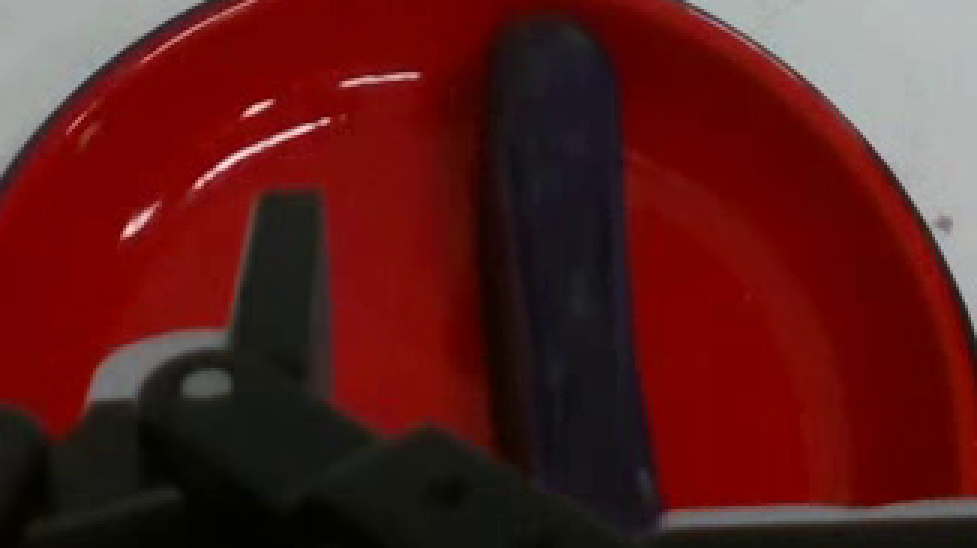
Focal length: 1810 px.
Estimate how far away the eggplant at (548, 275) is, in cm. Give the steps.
True size ~ 3.5 cm
Opposite edges: (484, 281), (627, 268)
Size in the image = sqrt((627 - 484)**2 + (281 - 268)**2) = 144 px
Distance = focal length * true size / size in the image = 1810 * 3.5 / 144 = 44.0 cm
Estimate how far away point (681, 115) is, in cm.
47.0
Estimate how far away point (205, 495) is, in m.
0.127
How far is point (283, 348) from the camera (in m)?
0.144
